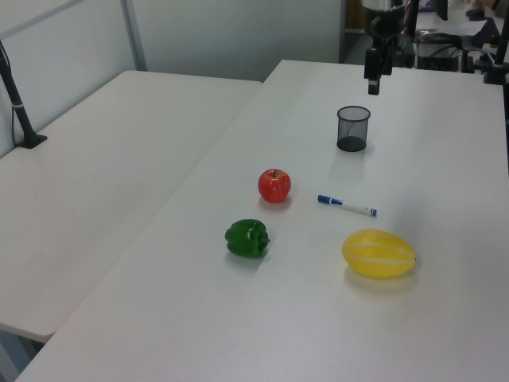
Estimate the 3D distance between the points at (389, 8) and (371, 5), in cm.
3.3
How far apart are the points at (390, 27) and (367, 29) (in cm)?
4.7
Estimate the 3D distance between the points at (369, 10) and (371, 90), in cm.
15.3
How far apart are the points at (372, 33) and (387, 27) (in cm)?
3.1
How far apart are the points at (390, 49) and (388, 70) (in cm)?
9.7
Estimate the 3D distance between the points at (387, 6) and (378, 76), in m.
0.131
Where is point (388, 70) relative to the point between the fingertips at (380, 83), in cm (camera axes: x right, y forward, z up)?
2.2, 2.0, 3.4
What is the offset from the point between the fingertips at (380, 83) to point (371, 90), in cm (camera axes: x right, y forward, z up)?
-2.9, -4.2, -2.2
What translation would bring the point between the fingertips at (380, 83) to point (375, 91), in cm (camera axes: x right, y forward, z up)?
-2.2, -4.7, -2.5
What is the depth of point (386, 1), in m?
0.879
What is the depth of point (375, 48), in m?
0.929
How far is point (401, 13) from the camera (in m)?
0.906
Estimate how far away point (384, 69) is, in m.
1.051
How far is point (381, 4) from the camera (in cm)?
88.4
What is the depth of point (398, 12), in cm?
90.7
